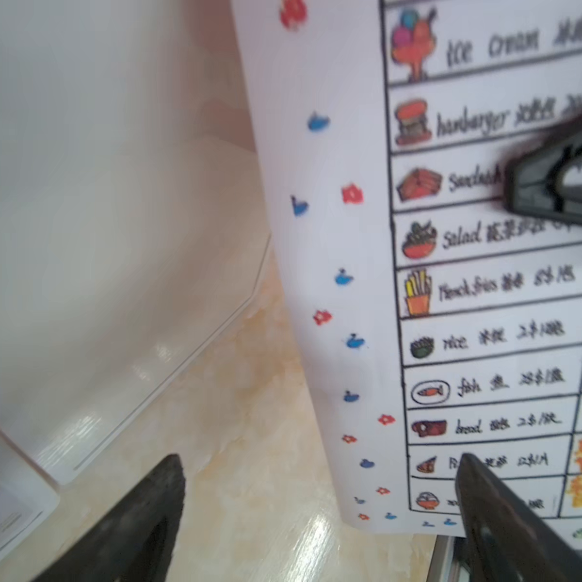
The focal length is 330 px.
From the hand camera's perspective, the paper at column 481, row 324 is offset from the gripper centerline by 2.3 cm up.
For alignment with the paper at column 481, row 324, the direction of travel is right.
